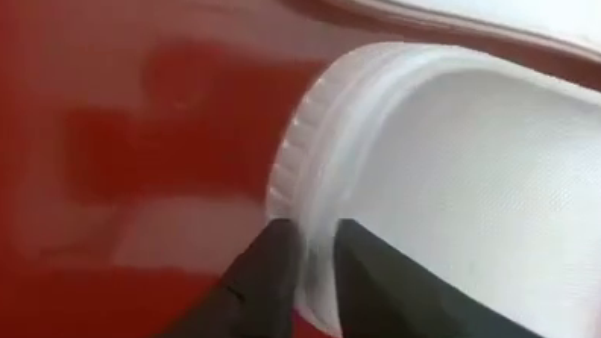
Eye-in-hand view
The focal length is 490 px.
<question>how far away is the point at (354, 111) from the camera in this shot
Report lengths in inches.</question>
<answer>4.9</answer>
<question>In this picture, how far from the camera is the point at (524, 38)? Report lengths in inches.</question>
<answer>6.7</answer>
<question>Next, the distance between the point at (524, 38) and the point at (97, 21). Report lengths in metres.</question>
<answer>0.143</answer>
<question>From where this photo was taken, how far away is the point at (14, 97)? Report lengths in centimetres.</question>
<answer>15.9</answer>
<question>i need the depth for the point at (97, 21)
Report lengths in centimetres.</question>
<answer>16.1</answer>
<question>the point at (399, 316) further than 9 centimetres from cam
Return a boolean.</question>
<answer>False</answer>
